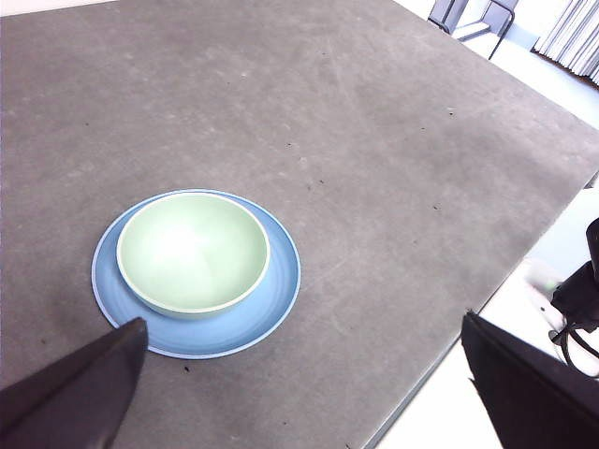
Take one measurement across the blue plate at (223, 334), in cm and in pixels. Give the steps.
True size ≈ 20.4 cm
Opposite edges: (92, 274), (299, 274)
Apparent size = 299 - 92 = 207 px
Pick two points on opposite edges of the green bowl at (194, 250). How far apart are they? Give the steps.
True size ≈ 14.2 cm
Opposite edges: (128, 285), (258, 220)
Apparent size = sqrt((258 - 128)^2 + (285 - 220)^2) = 145 px
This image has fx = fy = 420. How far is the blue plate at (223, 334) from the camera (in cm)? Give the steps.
Depth = focal length * true size / apparent size = 420 * 20.4 / 207 = 41.4 cm
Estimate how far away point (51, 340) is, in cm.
37.2
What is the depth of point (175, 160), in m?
0.542
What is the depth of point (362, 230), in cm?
53.6
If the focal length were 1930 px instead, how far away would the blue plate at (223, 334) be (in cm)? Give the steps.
Depth = focal length * true size / apparent size = 1930 * 20.4 / 207 = 190.2 cm
